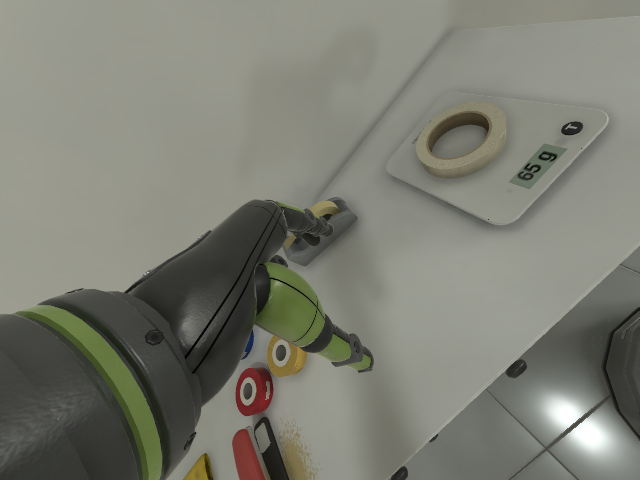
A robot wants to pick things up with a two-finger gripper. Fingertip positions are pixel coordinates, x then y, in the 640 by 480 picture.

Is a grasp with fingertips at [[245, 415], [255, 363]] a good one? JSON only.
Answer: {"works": true}

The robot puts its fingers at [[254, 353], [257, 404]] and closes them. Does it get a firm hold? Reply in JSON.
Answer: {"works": false, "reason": "finger_hits_object"}

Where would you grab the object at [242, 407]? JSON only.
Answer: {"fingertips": [[257, 362], [257, 419]]}

